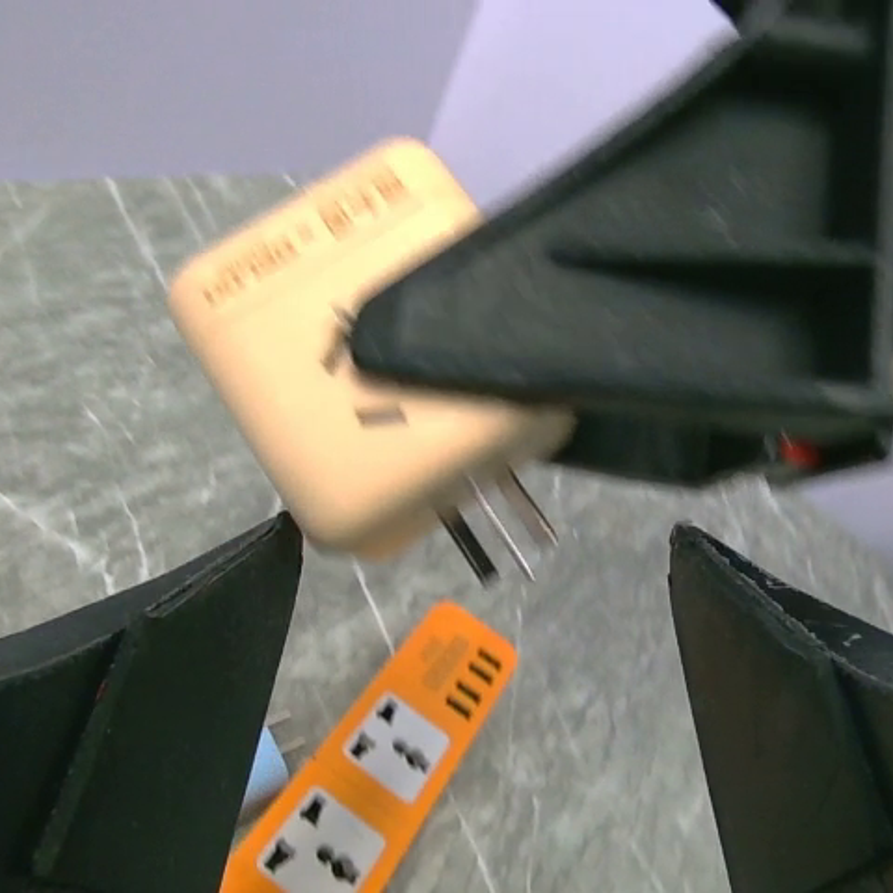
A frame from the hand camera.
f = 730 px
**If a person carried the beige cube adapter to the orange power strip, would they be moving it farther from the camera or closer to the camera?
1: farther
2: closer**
1: farther

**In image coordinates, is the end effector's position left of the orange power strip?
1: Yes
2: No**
2: No

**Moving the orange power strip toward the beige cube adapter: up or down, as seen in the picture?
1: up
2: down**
1: up

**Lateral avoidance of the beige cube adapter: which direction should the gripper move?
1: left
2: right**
2: right

